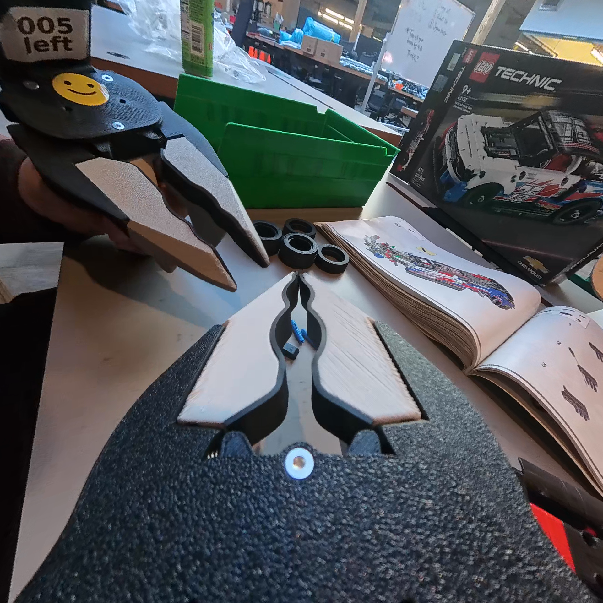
| the spot at pixel [494, 293] distance from lens | 29.4 cm |
| the spot at pixel [542, 160] distance to camera | 41.7 cm |
| the spot at pixel [251, 214] z-depth | 34.9 cm |
| range the spot at pixel [255, 432] to the spot at pixel [600, 436] | 30.7 cm |
| lens-to-spot at pixel [480, 296] distance | 28.2 cm |
| camera depth of the spot at pixel [255, 432] | 6.9 cm |
